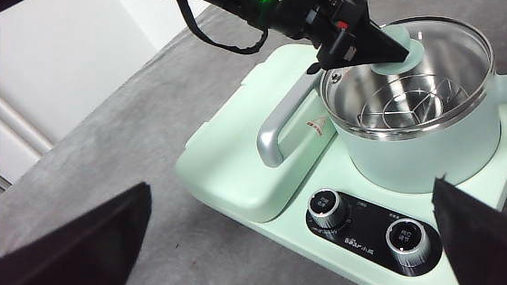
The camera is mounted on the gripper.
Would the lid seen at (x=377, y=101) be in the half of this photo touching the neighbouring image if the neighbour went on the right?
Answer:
Yes.
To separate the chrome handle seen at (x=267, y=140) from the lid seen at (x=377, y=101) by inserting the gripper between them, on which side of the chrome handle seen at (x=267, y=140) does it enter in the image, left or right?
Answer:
Right.
